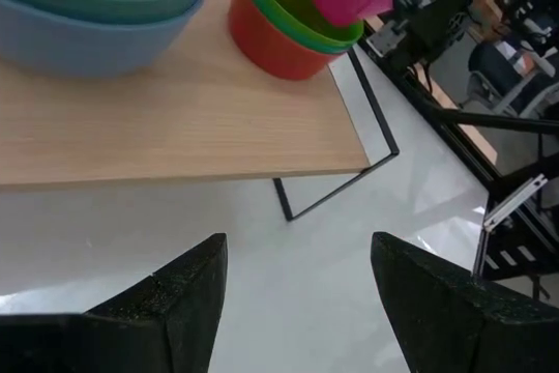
- What's the along-axis gap between the gripper tips and the lime bowl @ column 313, row 32?
- Around 17.5 cm
- Fingertips: closer than 9 cm to the red bowl @ column 276, row 52? Reply YES or NO.
- NO
- Gripper needs to face the lime bowl @ column 313, row 32. What's the shift across and up/down?
- Right: 2.2 cm, up: 8.1 cm
